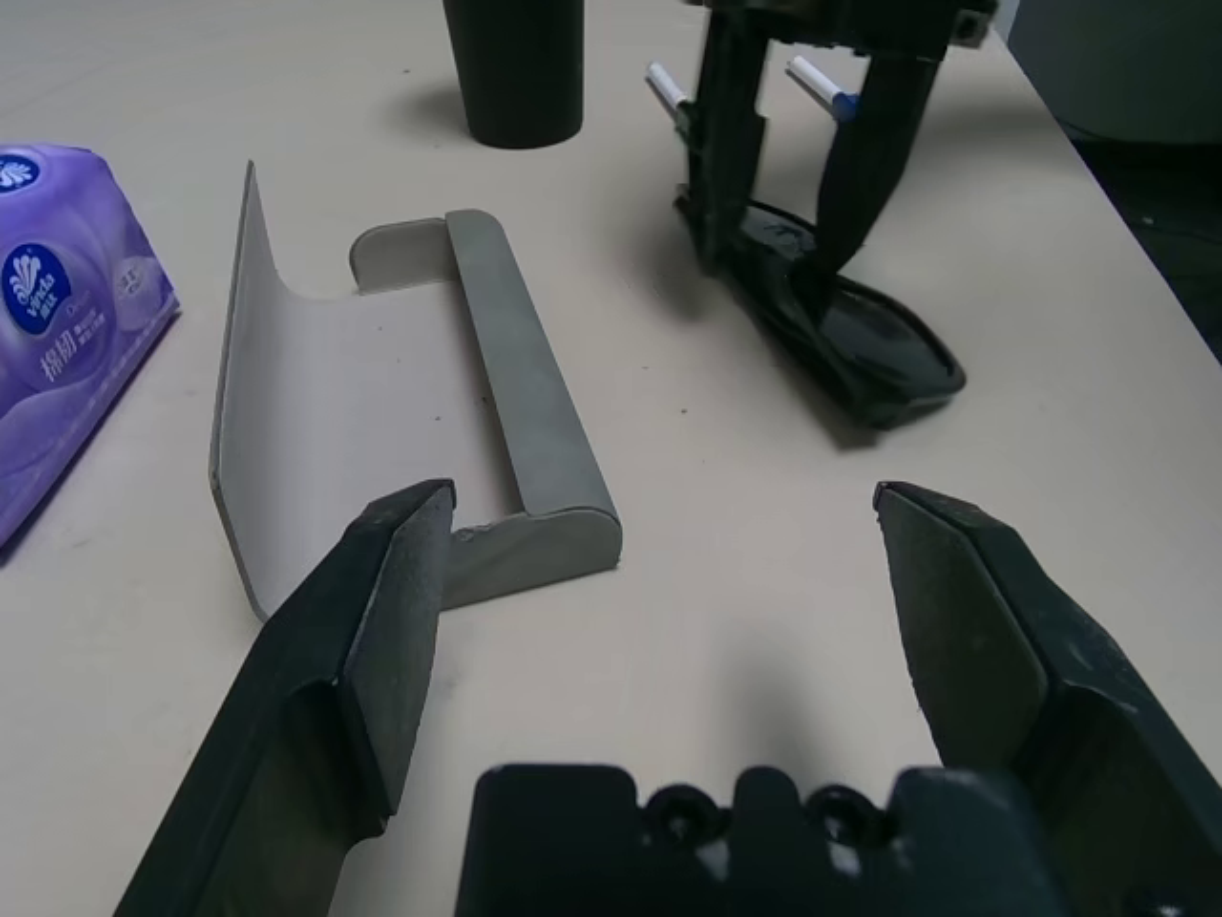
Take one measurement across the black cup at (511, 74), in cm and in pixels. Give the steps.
Physical size ≈ 6.2 cm
Opposite edges: (457, 74), (583, 74)
Size in the image = 583 − 457 = 126 px
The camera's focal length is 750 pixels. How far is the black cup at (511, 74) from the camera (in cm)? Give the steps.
Depth = focal length × physical size / size in the image = 750 × 6.2 / 126 = 36.9 cm
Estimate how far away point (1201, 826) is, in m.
0.061
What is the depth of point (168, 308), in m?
0.268
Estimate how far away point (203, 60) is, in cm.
49.7
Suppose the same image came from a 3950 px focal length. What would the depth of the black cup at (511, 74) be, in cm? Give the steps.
Depth = focal length × physical size / size in the image = 3950 × 6.2 / 126 = 194.4 cm
